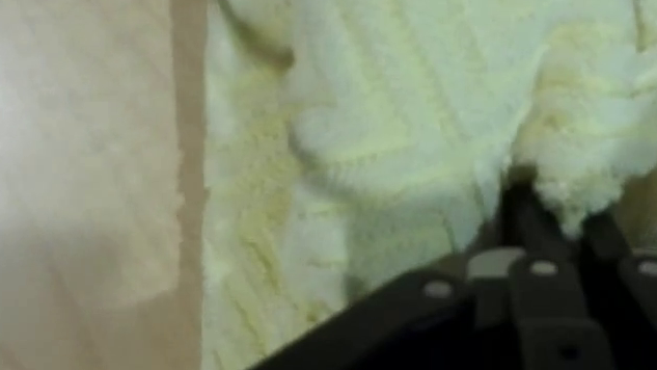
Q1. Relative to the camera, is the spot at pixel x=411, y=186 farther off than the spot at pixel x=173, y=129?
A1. nope

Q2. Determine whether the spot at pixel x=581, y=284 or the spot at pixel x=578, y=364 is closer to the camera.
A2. spot at pixel x=578, y=364

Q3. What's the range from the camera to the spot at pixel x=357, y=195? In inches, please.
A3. 6.1

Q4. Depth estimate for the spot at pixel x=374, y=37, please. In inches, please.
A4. 6.0

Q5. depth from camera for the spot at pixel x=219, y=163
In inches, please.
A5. 7.3

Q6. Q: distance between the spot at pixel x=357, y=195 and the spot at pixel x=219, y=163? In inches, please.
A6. 1.8

